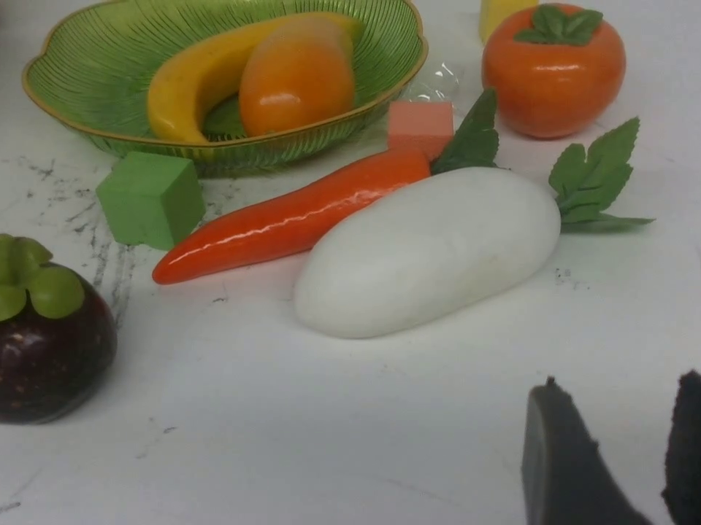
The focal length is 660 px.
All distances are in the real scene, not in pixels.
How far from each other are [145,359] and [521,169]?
0.754ft

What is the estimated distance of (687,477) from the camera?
0.342 feet

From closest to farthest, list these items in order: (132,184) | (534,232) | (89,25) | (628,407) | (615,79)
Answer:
(628,407), (534,232), (132,184), (615,79), (89,25)

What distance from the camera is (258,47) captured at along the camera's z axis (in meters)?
0.39

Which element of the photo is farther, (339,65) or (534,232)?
(339,65)

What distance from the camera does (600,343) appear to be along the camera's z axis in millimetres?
281

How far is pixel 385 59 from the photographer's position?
448 millimetres

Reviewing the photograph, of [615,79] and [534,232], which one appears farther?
[615,79]

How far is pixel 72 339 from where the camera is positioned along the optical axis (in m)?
0.25

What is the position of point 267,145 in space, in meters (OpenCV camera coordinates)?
(-0.044, -0.062, 0.354)

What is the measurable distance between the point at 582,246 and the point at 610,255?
0.01 metres

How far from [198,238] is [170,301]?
0.107 feet

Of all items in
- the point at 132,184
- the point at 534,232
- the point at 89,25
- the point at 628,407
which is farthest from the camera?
the point at 89,25

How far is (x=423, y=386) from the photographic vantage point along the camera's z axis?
0.886 feet

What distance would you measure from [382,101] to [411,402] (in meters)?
0.18

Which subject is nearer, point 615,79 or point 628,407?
point 628,407

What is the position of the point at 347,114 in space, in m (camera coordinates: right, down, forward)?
(-0.001, -0.080, 0.358)

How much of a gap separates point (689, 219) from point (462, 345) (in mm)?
148

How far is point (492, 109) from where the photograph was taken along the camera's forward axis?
35.5 centimetres

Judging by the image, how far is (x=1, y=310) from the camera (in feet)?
0.77

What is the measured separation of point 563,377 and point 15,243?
0.22 meters

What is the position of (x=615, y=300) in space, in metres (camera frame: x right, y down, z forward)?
(0.121, 0.017, 0.300)

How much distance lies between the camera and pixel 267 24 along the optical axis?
1.463ft
